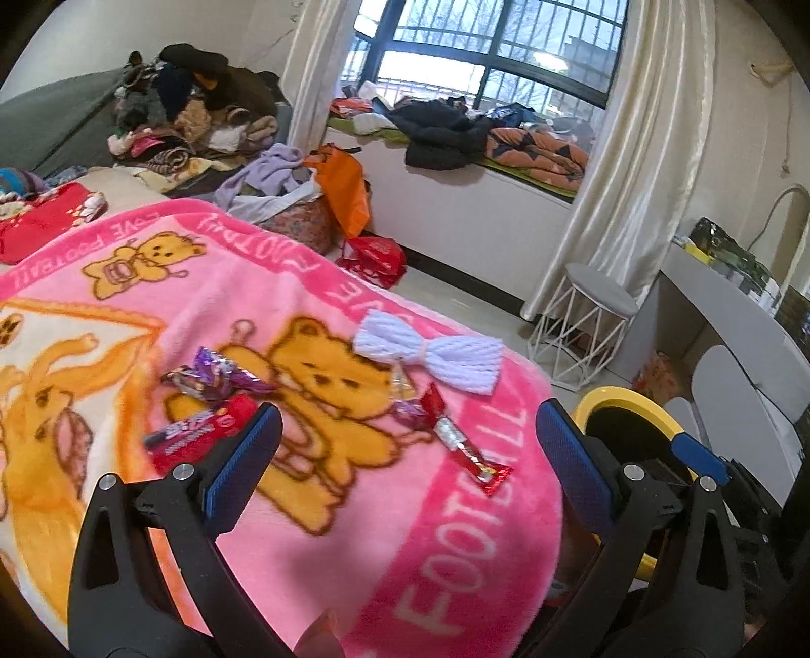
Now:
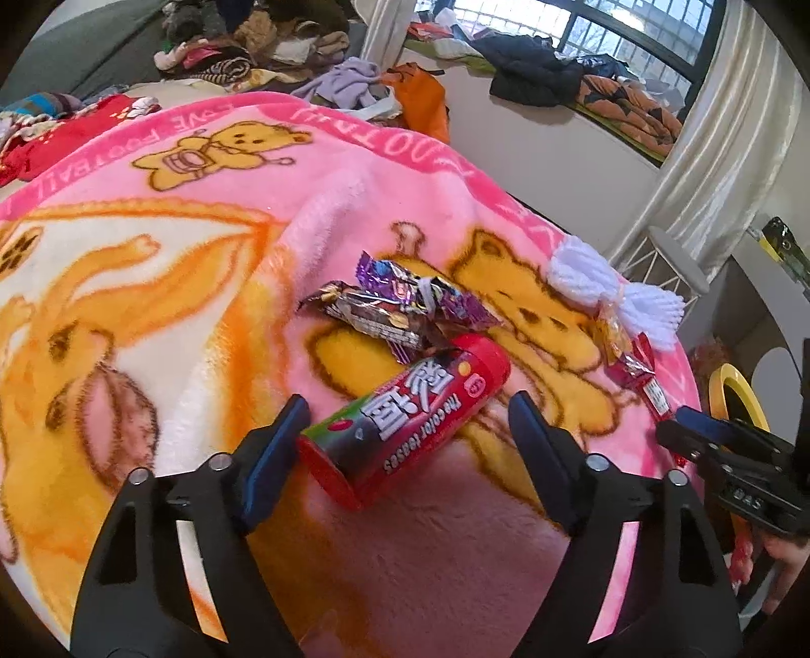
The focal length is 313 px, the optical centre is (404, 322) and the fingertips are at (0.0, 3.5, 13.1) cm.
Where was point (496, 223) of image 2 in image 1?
[317, 309]
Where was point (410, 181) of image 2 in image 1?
[259, 284]
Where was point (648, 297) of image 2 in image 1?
[457, 346]
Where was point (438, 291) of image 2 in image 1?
[227, 369]
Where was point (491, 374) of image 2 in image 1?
[241, 416]
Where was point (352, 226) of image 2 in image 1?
[206, 326]
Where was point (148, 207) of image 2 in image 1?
[91, 312]
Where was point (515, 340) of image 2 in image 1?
[300, 398]
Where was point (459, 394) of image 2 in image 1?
[213, 425]
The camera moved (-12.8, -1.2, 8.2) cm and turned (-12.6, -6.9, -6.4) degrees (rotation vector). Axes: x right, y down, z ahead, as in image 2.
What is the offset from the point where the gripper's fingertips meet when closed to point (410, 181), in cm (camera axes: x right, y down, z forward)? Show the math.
Same point in image 1: (259, 284)
Lens distortion: too large to triangulate
Depth ≈ 27.3 cm
Right of the camera ≈ 0.5 cm
Down from the camera ≈ -13.2 cm
From the fingertips = (right, down, depth) − fingertips = (0.5, -13.2, 27.3) − (0.0, 3.5, 13.1) = (0.5, -16.7, 14.2) cm
Would the fingertips close on that exact spot? no
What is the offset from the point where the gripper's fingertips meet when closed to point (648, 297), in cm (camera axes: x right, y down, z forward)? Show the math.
Same point in image 1: (457, 346)
Lens distortion: too large to triangulate
Depth ≈ 21.6 cm
Right of the camera ≈ 21.8 cm
Down from the camera ≈ -2.2 cm
From the fingertips = (right, down, depth) − fingertips = (21.8, -2.2, 21.6) − (0.0, 3.5, 13.1) = (21.8, -5.7, 8.5) cm
Would the fingertips close on that exact spot? no
